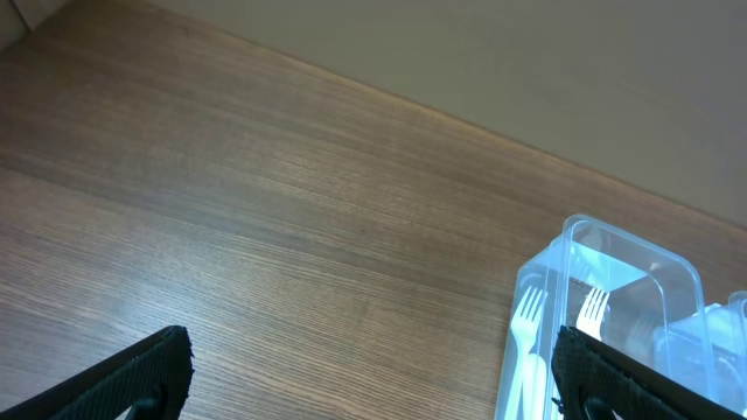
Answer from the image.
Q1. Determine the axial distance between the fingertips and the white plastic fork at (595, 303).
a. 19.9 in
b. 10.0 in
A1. b.

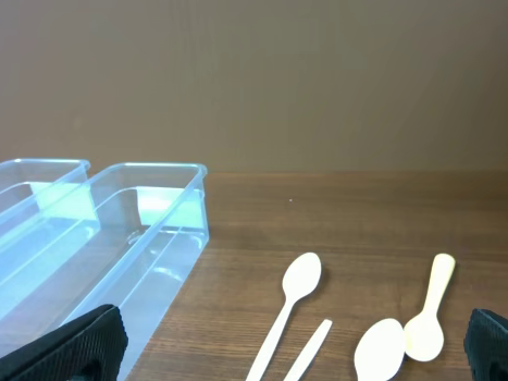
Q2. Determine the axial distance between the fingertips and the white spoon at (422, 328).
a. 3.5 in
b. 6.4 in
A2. b.

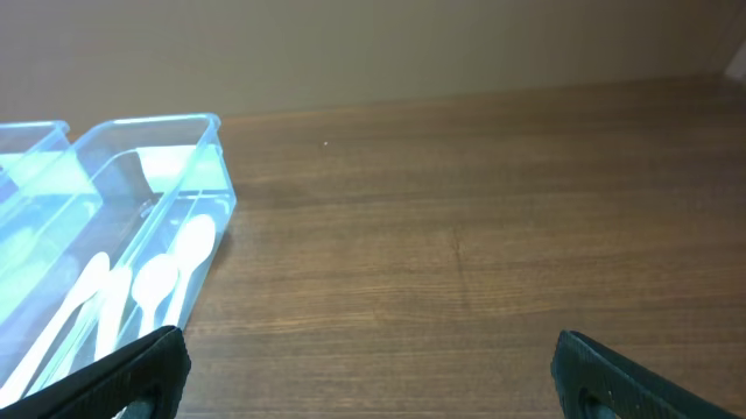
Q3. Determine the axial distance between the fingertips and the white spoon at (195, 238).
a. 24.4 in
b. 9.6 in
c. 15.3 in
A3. b.

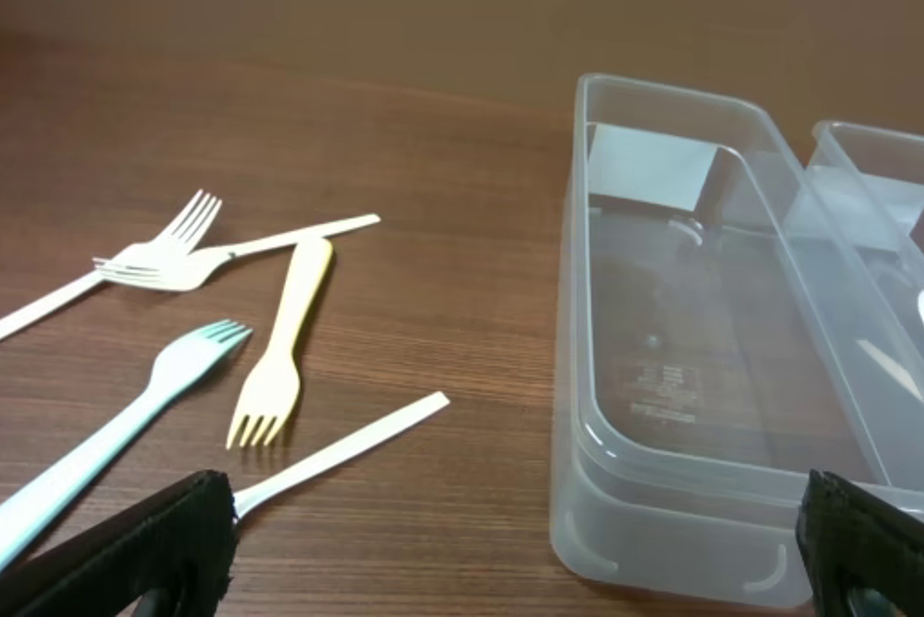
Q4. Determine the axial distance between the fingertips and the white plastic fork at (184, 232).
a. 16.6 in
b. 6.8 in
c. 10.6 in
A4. c.

